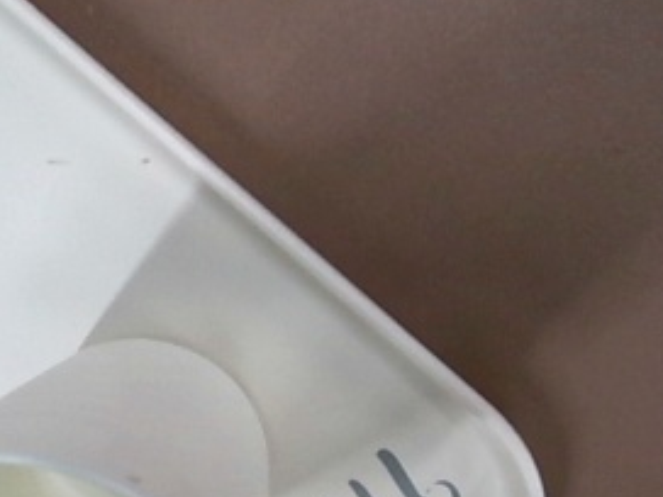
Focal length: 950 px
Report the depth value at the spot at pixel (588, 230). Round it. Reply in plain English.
From the lens, the spot at pixel (588, 230) is about 20 centimetres away.
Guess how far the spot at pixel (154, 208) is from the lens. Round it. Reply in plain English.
The depth of the spot at pixel (154, 208) is 21 centimetres.
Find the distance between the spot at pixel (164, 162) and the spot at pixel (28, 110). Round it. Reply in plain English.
The direct distance between the spot at pixel (164, 162) and the spot at pixel (28, 110) works out to 3 centimetres.
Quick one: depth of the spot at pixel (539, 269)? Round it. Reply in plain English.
Relative to the camera, the spot at pixel (539, 269) sits at a depth of 21 centimetres.
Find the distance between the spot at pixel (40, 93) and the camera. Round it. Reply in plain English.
The range from the camera to the spot at pixel (40, 93) is 21 centimetres.
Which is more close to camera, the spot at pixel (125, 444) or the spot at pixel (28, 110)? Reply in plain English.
Looking at the spot at pixel (125, 444) and the spot at pixel (28, 110), the camera sits closer to the spot at pixel (125, 444).
